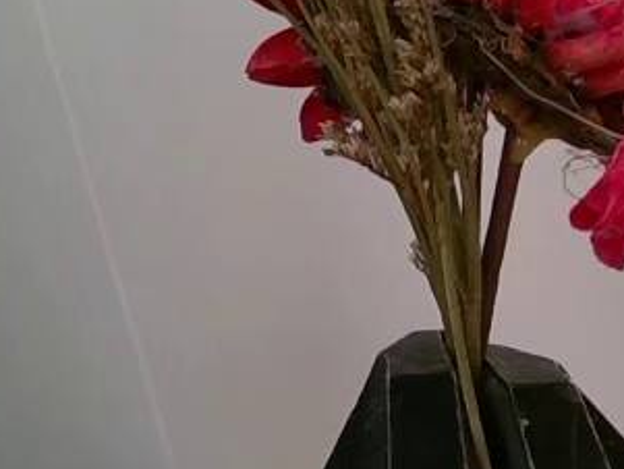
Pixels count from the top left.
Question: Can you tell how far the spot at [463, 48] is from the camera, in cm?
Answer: ~9.6 centimeters

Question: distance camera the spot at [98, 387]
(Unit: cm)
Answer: ~85.1 centimeters

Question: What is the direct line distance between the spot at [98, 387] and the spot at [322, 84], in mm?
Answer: ~795 millimeters

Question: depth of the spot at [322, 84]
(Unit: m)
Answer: ~0.106 meters

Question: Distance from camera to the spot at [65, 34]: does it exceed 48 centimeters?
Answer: yes

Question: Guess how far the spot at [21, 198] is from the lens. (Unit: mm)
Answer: ~855 millimeters

